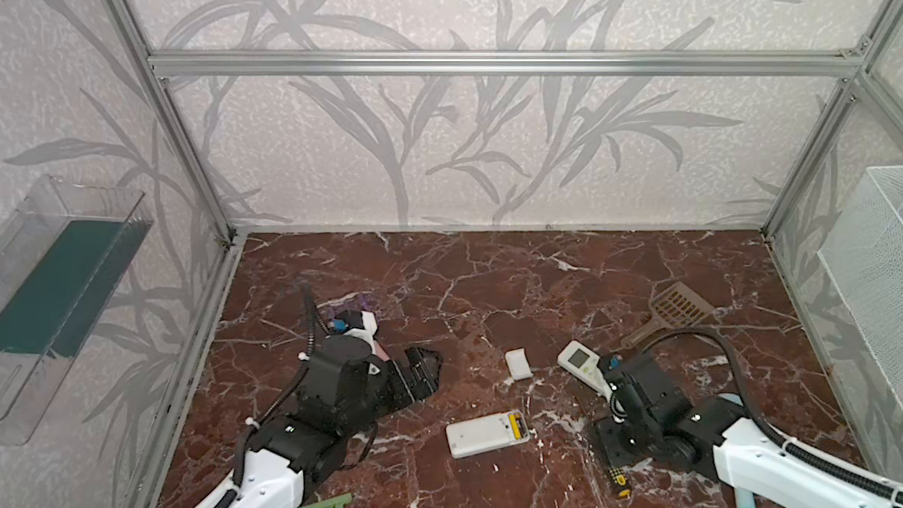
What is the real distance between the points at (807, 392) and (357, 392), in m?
0.797
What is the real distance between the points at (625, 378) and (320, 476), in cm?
36.4
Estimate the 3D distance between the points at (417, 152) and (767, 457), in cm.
83.3
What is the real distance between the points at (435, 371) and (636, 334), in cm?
45.3
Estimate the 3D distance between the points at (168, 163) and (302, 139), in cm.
25.0
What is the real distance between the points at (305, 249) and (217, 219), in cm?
21.6
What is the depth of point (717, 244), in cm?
123.2
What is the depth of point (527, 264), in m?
1.191
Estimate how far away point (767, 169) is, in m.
1.185
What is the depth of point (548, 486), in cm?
89.2
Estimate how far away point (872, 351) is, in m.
0.815
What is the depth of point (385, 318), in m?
1.105
